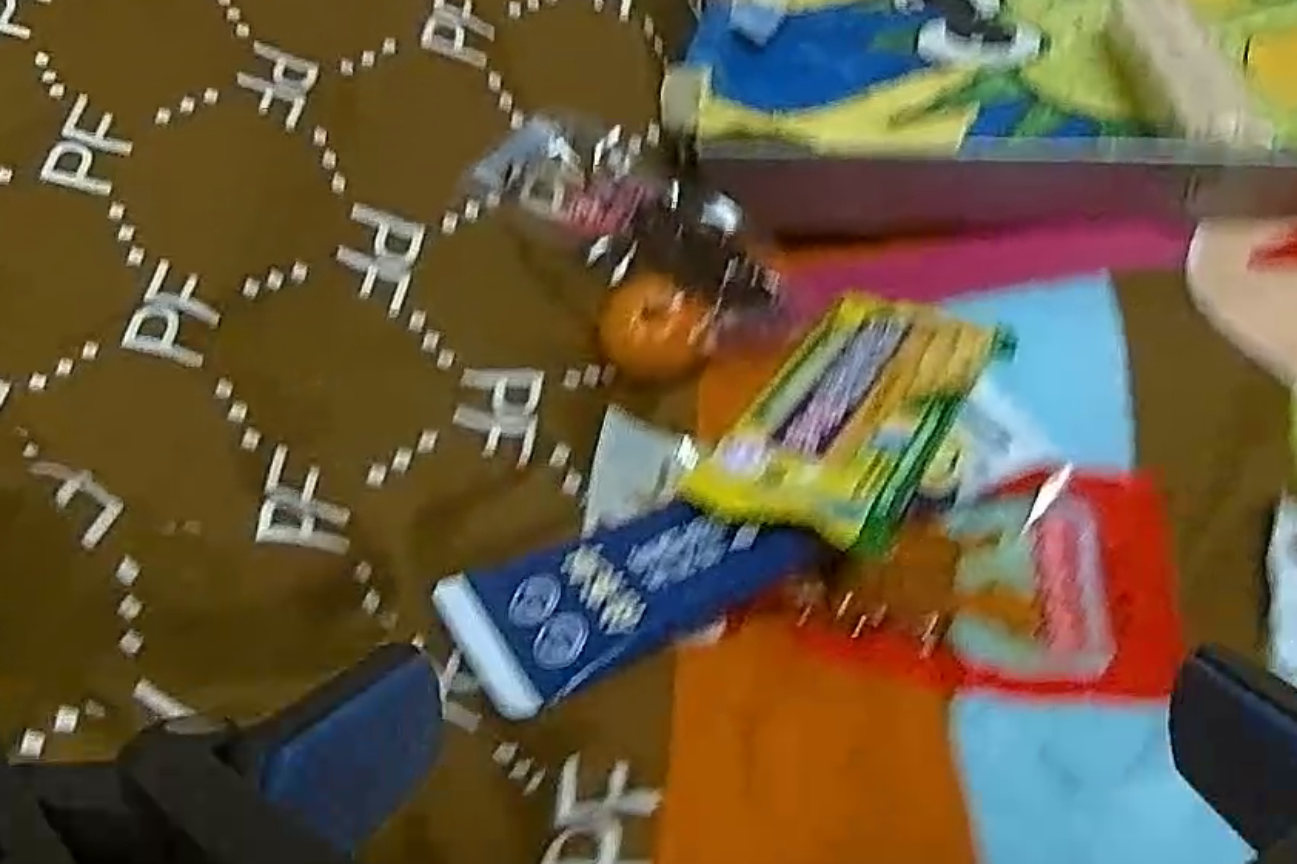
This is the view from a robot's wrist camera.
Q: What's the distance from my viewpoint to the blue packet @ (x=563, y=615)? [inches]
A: 10.4 inches.
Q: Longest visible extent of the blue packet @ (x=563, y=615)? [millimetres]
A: 76 millimetres.
